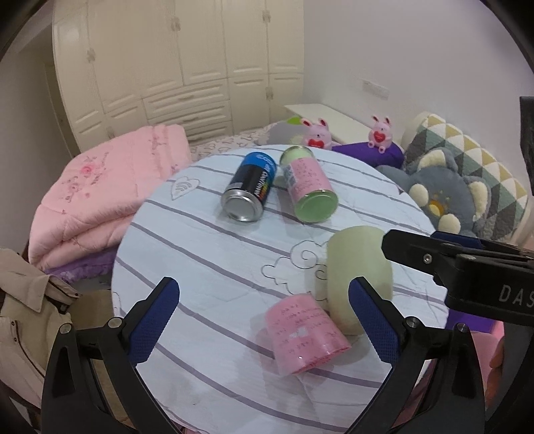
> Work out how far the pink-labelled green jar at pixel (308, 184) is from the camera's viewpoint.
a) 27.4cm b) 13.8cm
a
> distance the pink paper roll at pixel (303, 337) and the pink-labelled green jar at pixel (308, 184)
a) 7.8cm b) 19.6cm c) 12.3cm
b
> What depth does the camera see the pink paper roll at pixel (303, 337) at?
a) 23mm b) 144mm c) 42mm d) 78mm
b
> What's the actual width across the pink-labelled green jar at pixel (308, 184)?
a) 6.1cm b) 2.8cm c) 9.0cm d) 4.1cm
a
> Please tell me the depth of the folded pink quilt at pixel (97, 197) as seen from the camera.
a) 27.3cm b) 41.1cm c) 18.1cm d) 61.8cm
d
